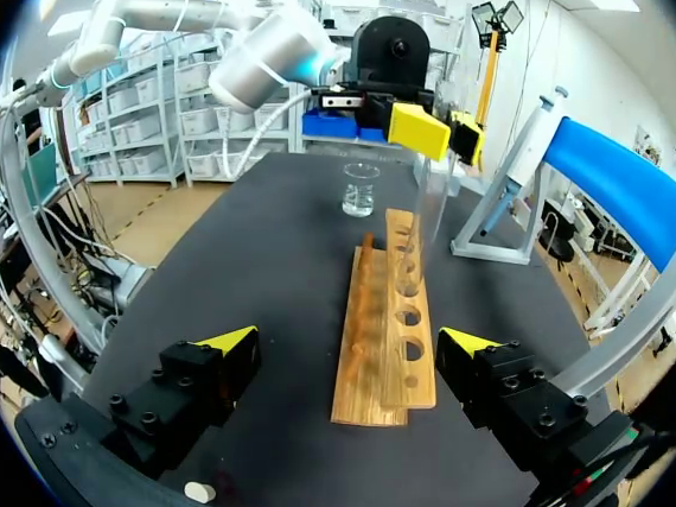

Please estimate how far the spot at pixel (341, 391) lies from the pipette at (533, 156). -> It comes to 33 centimetres.
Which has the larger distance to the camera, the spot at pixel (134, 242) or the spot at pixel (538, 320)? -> The spot at pixel (134, 242) lies farther out.
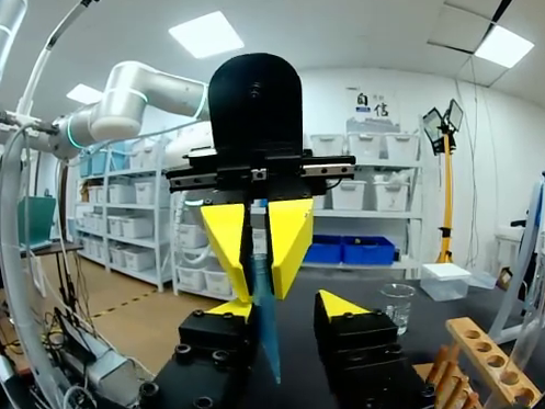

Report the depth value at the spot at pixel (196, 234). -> About 215 centimetres from the camera.
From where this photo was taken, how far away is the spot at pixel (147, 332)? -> The camera is 139 centimetres from the spot at pixel (147, 332).
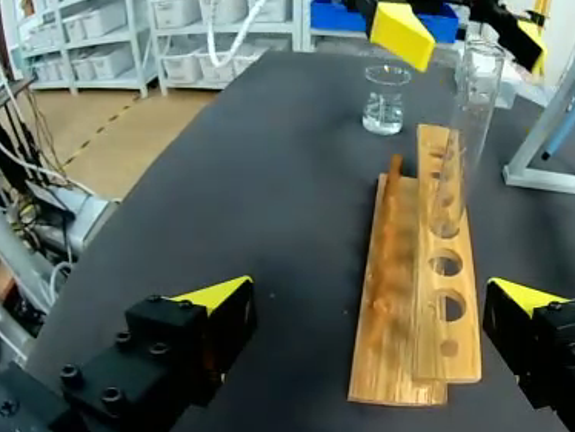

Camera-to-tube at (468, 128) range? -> Looks like 14 centimetres.
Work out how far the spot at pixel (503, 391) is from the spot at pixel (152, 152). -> 197 centimetres
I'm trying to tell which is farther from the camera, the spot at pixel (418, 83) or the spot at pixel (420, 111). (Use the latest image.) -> The spot at pixel (418, 83) is more distant.
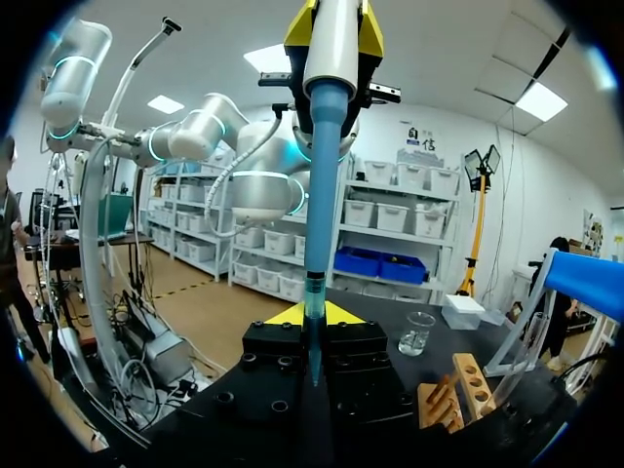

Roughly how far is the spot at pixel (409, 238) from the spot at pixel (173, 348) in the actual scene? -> About 188 centimetres, straight-line.
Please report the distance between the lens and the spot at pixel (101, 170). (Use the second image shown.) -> 271 centimetres, roughly.
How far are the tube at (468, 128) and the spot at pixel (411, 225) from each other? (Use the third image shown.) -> Looks like 16 centimetres.
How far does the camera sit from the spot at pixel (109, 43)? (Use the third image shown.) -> 253 centimetres or so.
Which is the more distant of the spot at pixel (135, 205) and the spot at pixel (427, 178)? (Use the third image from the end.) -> The spot at pixel (135, 205) is the more distant one.
